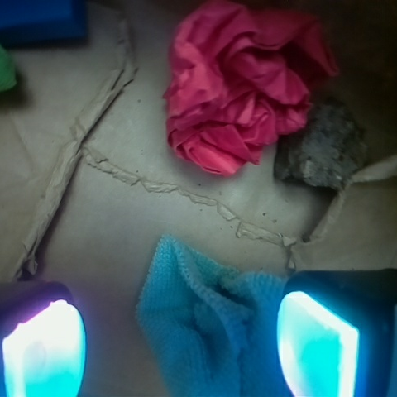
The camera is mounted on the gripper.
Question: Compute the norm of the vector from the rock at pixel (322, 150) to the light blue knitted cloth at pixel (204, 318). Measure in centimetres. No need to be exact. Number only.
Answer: 7

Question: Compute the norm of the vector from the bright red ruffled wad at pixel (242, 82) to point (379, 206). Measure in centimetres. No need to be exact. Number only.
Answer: 9

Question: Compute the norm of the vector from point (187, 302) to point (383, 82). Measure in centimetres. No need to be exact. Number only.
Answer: 13

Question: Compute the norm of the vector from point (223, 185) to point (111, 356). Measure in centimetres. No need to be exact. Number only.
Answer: 9

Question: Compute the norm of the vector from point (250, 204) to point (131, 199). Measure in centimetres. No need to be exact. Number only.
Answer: 5

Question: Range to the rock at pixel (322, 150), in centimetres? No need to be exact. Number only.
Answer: 10

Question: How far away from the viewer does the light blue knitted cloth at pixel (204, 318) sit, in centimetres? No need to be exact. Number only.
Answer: 9

